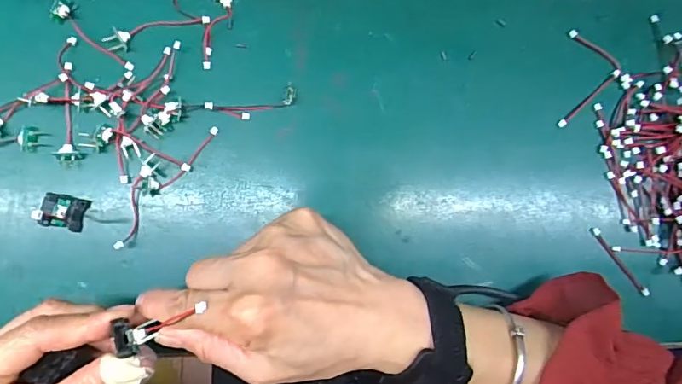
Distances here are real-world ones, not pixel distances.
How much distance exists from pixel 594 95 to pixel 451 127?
0.346 feet

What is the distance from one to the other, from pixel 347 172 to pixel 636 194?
202 mm

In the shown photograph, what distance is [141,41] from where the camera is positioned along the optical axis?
0.311 m

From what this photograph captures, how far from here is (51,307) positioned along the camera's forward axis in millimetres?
245

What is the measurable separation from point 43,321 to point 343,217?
17.6 centimetres

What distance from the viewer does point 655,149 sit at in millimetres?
332

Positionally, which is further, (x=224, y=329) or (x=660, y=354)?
(x=660, y=354)

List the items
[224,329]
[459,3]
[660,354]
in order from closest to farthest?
[224,329] → [660,354] → [459,3]

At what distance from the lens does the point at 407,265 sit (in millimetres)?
322

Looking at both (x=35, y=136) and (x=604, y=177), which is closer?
(x=35, y=136)

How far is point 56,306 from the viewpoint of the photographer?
0.247 metres

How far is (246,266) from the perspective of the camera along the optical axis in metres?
0.224

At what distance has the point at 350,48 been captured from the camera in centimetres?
32.5

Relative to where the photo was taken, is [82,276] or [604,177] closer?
[82,276]

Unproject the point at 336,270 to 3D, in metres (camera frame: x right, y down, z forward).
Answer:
(-0.002, 0.040, 0.246)

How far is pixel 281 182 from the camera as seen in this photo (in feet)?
1.042

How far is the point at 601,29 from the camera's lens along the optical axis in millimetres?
337

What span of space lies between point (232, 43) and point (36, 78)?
0.126 meters

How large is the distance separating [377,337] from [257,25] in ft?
0.696

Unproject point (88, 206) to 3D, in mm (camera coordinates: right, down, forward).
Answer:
(-161, 9, 307)

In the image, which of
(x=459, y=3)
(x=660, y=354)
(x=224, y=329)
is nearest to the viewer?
(x=224, y=329)

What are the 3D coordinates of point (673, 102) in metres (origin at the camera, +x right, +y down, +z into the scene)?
(0.231, -0.062, 0.334)

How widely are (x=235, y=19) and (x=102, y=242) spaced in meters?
0.168
